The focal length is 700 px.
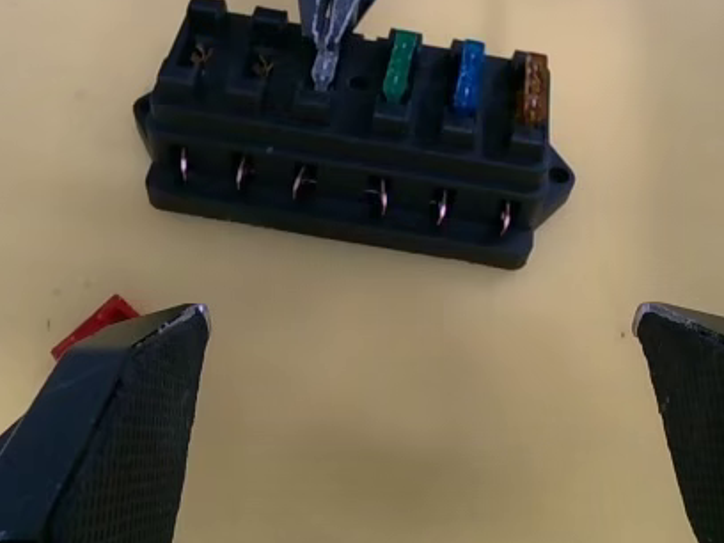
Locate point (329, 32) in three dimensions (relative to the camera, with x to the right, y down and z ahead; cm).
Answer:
(-0.7, -5.2, 15.4)

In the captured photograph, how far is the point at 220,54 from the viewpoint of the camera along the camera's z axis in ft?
0.564

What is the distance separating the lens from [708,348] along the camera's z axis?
83 millimetres

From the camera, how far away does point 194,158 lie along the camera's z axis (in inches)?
6.79

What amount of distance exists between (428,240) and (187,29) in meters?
0.079

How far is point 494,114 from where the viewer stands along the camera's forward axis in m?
0.168

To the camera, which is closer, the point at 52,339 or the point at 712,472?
the point at 712,472

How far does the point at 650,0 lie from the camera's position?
24.3 centimetres

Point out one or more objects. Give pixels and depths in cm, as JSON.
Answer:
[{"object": "pale grey fuse", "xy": [318, 66], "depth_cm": 16.0}]

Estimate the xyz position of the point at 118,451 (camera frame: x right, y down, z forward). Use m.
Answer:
(-0.024, 0.018, 0.068)

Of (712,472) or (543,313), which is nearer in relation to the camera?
(712,472)

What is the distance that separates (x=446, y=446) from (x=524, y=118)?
76 millimetres

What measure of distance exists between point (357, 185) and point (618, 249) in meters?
0.071

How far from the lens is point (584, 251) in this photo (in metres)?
0.183

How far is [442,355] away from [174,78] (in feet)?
0.294

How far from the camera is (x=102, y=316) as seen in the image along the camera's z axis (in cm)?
16.0

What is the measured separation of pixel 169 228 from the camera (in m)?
0.182
